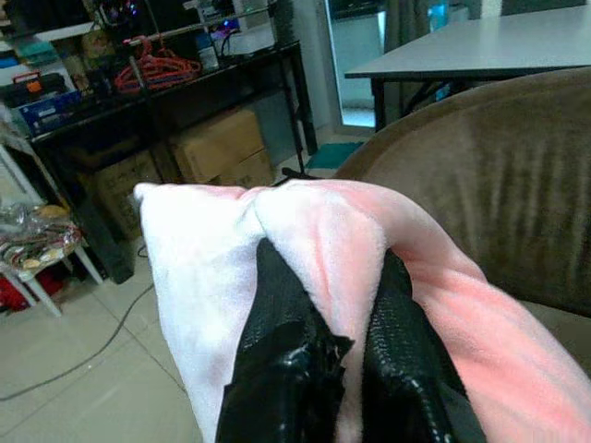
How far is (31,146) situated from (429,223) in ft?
5.165

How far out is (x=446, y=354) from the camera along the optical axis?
61 millimetres

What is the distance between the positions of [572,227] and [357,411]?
2.295 ft

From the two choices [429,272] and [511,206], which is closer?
[429,272]

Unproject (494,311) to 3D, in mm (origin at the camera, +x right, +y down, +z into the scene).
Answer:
(56, 26, 107)

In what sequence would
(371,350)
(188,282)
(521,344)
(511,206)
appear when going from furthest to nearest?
(511,206) > (188,282) > (521,344) > (371,350)

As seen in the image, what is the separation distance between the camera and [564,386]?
9.0 cm

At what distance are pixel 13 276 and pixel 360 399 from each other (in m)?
1.935

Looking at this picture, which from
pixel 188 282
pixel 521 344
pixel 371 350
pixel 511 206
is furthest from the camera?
pixel 511 206

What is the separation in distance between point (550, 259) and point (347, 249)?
2.346 feet

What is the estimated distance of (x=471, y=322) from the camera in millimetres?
103

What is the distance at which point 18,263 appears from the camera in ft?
4.669

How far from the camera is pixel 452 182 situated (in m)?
0.673

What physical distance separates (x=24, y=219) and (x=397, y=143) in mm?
1386

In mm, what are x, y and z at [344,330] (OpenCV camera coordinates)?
(8, 18, 60)

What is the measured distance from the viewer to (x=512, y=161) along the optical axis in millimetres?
640

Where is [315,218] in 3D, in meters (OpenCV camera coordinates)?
(0.003, 0.000, 0.073)

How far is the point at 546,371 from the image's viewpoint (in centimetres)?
9.2

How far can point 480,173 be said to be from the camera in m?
0.662

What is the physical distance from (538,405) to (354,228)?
0.062 meters

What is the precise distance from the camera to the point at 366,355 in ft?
0.199

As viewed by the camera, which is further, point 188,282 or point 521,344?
point 188,282

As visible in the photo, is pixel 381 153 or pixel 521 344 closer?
pixel 521 344
